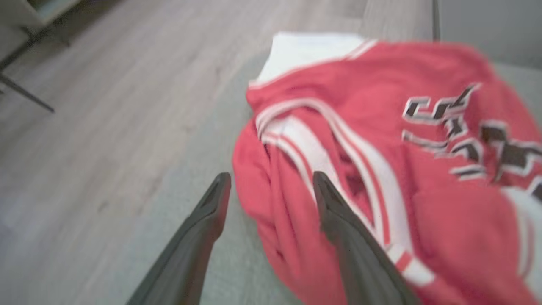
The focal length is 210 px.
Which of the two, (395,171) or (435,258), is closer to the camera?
(435,258)

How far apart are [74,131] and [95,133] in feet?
0.38

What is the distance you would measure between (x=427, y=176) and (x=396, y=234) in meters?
0.04

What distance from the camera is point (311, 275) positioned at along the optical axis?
0.302 ft

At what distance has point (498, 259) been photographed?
0.08 metres

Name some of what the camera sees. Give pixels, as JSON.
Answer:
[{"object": "garment", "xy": [423, 148]}]

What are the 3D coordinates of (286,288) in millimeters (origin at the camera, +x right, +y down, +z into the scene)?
(10, 84, 136)

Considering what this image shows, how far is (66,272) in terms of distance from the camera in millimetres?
526

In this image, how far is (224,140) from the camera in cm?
21.1

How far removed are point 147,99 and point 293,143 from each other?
0.89 m

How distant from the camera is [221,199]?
0.09 metres

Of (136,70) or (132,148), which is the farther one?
(136,70)

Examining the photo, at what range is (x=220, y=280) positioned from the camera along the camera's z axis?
5.85 inches

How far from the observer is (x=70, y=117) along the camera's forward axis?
0.84 m

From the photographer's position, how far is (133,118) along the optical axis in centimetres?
78.7

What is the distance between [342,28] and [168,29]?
34.51 inches

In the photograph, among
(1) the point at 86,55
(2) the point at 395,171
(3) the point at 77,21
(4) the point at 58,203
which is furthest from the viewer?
(3) the point at 77,21

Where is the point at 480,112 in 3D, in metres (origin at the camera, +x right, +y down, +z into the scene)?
(0.147, -0.035, 0.138)
